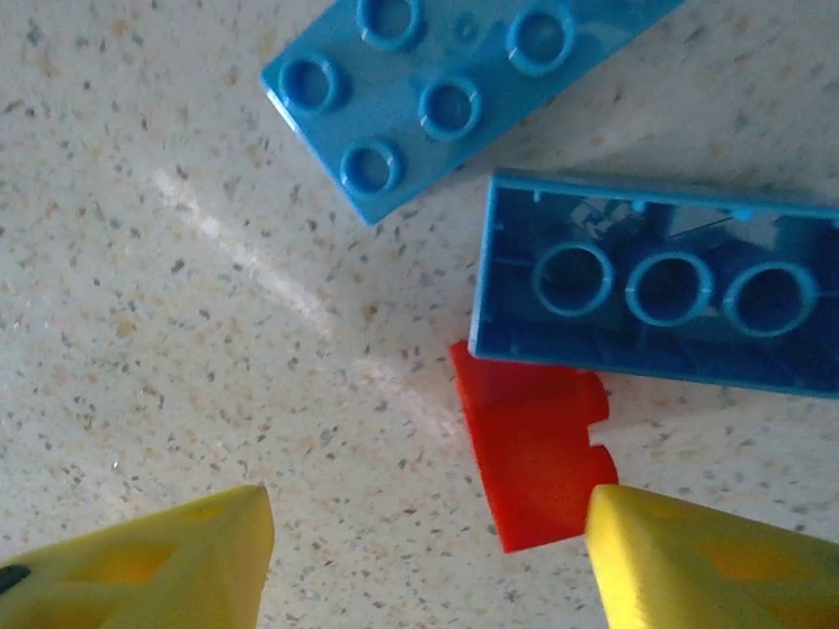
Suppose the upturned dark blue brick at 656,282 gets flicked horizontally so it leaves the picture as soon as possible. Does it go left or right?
right
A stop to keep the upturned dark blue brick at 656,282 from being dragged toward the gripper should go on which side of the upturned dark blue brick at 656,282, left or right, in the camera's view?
left
